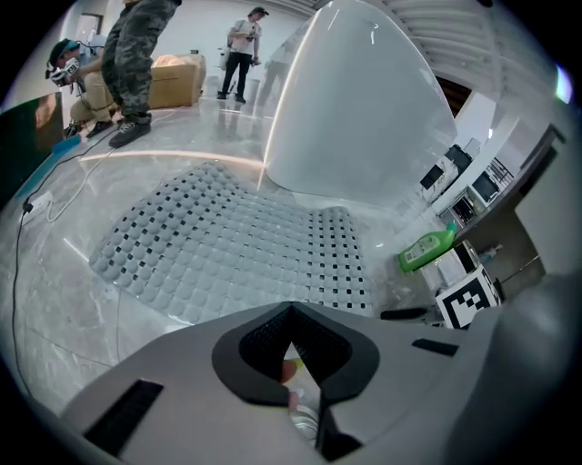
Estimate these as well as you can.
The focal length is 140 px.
Operator: Estimate the real-world distance between point (x=301, y=113) and the mat near (x=237, y=245). Answer in cm. No need to be exact.
Robot: 35 cm
Operator: Quick one: depth of the mat near (x=237, y=245) in cm? No need to be exact.
Robot: 27 cm
Operator: Find out if point (x=276, y=269) is farther than 10 cm from the camera
(yes/no)
Robot: Yes
Operator: Point (x=385, y=278) or point (x=247, y=303), farther from camera?
Robot: Point (x=385, y=278)
Operator: How much distance separates the camera from point (x=248, y=125) in cm? No need to be exact.
Robot: 79 cm
Operator: the depth at point (x=354, y=229) in cm? No need to be exact.
Robot: 35 cm
Operator: What distance separates point (x=384, y=181) from the camera in cm? No need to be exact.
Robot: 49 cm
Operator: What depth would a depth sensor at the camera report for point (x=301, y=113) in cm? No need to be exact.
Robot: 28 cm
